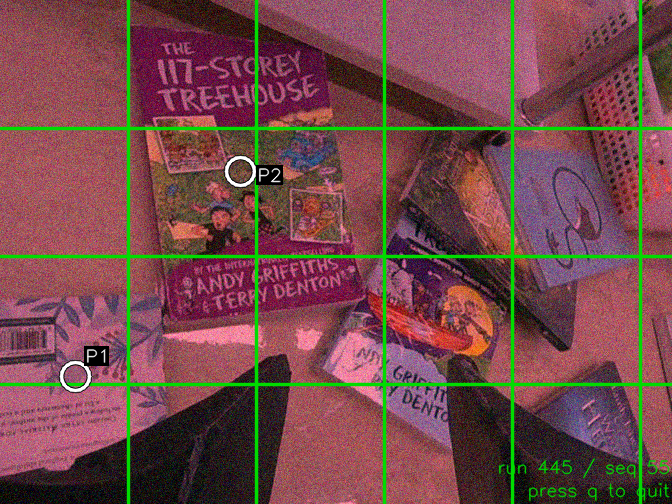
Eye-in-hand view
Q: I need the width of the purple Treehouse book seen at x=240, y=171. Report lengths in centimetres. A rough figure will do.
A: 13
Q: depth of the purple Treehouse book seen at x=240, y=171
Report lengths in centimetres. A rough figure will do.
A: 31
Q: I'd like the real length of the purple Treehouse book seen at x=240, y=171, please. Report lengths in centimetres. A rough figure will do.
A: 19
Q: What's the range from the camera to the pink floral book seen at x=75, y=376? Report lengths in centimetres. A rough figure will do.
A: 24
